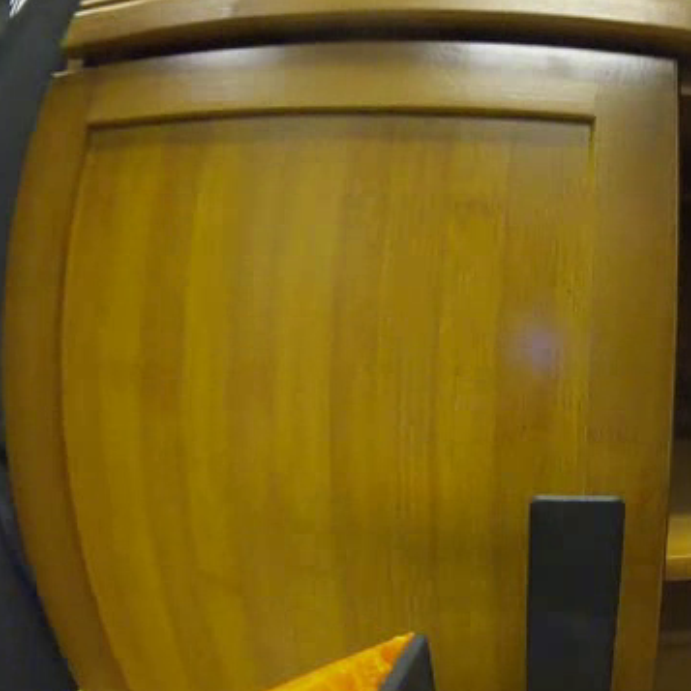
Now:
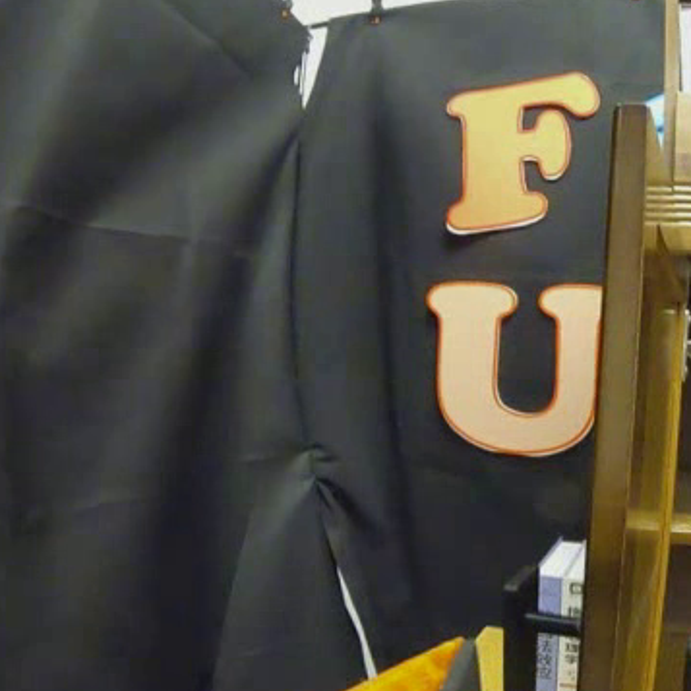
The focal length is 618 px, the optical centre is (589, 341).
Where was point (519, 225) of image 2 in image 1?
hidden
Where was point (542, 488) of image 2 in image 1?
hidden
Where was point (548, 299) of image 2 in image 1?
hidden
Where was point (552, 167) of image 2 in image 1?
hidden
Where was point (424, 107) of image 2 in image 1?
hidden
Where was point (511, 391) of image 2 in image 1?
hidden
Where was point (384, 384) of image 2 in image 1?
hidden
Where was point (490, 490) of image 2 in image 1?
hidden
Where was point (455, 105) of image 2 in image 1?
hidden
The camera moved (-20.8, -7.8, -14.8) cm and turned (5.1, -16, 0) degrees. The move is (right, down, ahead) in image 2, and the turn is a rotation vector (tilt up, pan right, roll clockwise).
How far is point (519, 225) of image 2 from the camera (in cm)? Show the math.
Match in image 1: hidden, so can't triangulate
Estimated depth ~ 98.7 cm
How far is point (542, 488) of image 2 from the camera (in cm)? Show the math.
Match in image 1: hidden, so can't triangulate
Estimated depth ~ 97.8 cm
